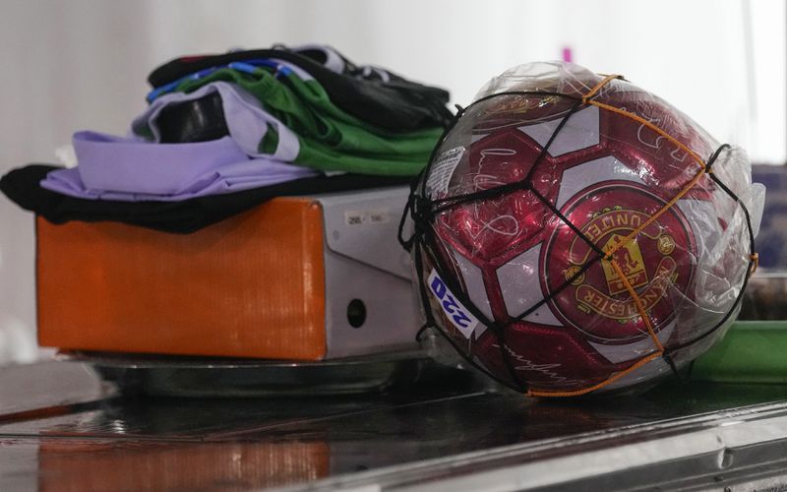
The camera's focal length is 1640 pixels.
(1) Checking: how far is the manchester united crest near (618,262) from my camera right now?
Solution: 102.7 centimeters
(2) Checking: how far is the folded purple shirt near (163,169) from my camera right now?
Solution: 124.4 centimeters
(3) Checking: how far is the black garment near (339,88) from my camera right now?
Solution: 127.5 centimeters
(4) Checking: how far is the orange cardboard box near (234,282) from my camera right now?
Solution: 124.0 centimeters
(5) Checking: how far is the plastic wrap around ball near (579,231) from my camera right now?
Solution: 102.8 centimeters
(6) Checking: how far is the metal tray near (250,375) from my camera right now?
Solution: 122.3 centimeters
